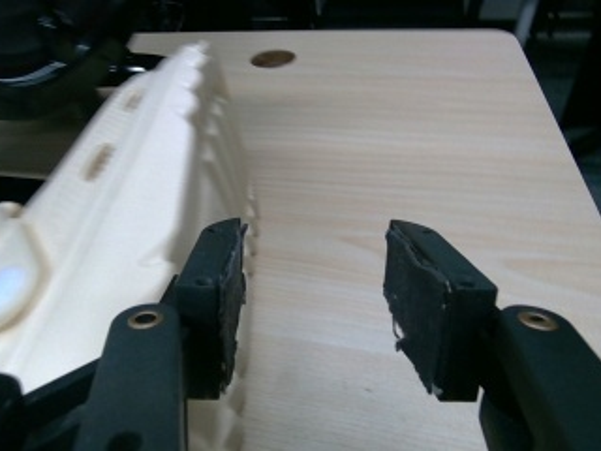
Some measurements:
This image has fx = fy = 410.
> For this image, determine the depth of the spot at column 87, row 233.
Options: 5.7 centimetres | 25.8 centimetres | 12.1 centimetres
12.1 centimetres
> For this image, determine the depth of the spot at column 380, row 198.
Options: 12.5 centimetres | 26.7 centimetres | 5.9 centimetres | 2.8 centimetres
26.7 centimetres
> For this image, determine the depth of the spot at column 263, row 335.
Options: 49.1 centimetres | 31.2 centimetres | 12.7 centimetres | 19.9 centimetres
19.9 centimetres
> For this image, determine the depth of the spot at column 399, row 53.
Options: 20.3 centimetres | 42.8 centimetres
42.8 centimetres
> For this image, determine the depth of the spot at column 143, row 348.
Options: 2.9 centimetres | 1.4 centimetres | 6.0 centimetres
6.0 centimetres
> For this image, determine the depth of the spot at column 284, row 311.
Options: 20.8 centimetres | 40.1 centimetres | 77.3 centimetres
20.8 centimetres
